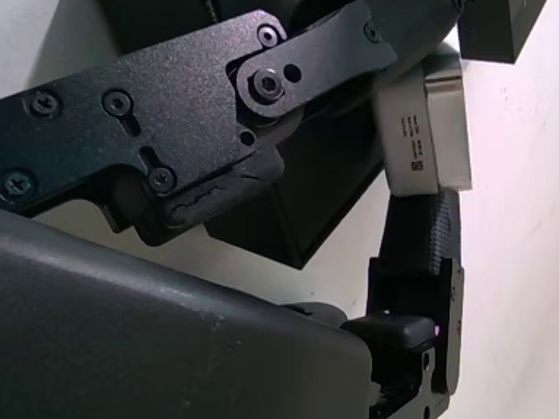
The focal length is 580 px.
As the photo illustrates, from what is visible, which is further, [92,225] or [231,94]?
[92,225]

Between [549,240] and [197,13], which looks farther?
[549,240]

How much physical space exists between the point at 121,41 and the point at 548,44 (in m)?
0.376

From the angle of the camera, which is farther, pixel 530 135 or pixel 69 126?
pixel 530 135

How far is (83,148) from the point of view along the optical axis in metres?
0.075

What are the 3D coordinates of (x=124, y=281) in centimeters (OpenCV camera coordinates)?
(-1.6, 0.8, 6.3)

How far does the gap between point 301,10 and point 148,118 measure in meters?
0.070

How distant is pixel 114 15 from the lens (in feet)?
0.440

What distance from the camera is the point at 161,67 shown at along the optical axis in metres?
0.082

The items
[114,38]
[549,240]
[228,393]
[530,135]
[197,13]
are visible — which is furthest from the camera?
[549,240]

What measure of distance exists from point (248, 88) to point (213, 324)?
0.037 m

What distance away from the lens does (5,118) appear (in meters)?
0.070

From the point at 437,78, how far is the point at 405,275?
0.157ft

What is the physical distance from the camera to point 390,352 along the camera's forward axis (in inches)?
4.85

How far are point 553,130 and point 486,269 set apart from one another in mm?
153

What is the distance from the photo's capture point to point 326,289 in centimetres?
25.1

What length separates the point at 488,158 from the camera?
1.219ft

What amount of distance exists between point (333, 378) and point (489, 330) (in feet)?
1.439

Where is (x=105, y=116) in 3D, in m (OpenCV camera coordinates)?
(-0.023, -0.012, 0.077)

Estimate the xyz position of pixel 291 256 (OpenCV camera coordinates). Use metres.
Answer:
(0.003, 0.012, 0.155)

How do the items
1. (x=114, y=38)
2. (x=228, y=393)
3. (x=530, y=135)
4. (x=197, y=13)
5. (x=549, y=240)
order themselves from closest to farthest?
(x=228, y=393) → (x=197, y=13) → (x=114, y=38) → (x=530, y=135) → (x=549, y=240)

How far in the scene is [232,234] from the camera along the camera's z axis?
0.167 metres

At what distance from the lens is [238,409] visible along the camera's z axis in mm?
73
